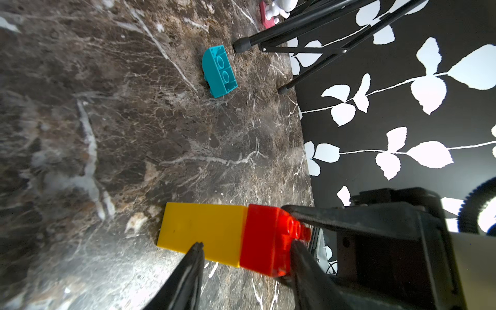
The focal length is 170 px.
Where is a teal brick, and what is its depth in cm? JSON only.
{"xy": [219, 71], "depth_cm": 21.1}
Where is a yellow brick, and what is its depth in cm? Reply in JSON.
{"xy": [203, 230], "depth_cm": 11.3}
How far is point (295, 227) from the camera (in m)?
0.103
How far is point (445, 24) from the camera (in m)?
0.486
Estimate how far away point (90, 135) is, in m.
0.109
